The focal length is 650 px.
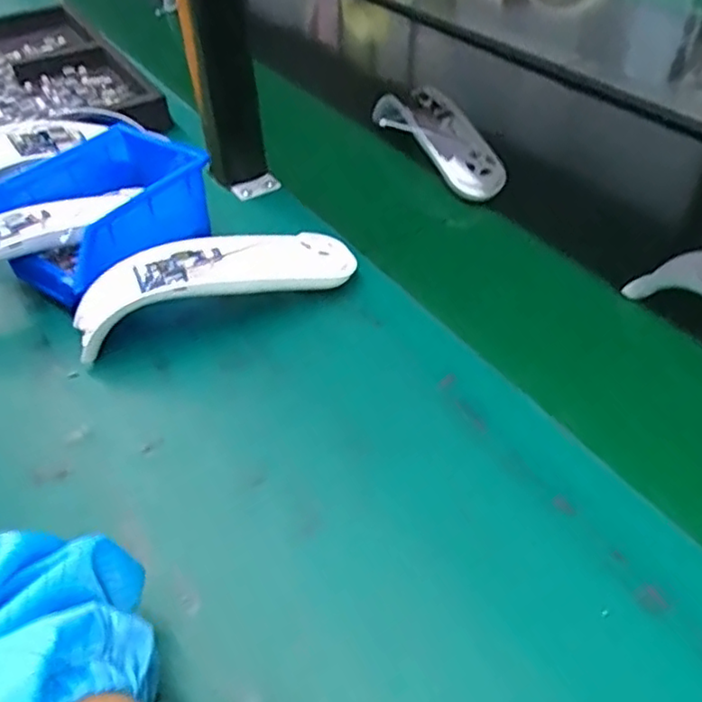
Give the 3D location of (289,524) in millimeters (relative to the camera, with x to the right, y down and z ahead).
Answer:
(-33, 93, 348)

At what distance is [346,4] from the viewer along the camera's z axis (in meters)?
2.075

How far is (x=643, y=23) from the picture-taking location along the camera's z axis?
5.258 feet

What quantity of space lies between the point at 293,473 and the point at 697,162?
43.54 inches

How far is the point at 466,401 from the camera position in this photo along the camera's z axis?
400 millimetres

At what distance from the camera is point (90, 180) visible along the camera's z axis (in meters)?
0.510

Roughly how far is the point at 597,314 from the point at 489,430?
0.618 feet

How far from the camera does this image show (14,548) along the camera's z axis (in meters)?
0.237

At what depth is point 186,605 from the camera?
0.317 meters

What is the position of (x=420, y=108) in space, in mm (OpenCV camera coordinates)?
(69, -238, 639)

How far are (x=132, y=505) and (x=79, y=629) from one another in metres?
0.143

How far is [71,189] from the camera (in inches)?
19.67

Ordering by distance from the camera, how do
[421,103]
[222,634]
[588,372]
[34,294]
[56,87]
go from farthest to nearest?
[56,87] > [421,103] > [588,372] > [34,294] > [222,634]

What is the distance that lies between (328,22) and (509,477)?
2238mm

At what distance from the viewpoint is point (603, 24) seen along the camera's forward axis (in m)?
1.704

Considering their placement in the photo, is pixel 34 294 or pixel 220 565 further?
pixel 34 294

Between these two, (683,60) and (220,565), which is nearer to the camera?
(220,565)

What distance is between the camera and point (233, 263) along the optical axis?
44.2cm

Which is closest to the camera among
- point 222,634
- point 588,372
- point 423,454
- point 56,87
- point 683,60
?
point 222,634

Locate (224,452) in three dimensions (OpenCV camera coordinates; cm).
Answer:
(-7.4, 6.0, 38.1)

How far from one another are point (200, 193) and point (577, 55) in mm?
1628

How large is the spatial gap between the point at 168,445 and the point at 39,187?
24.3cm

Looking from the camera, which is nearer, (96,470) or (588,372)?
(96,470)
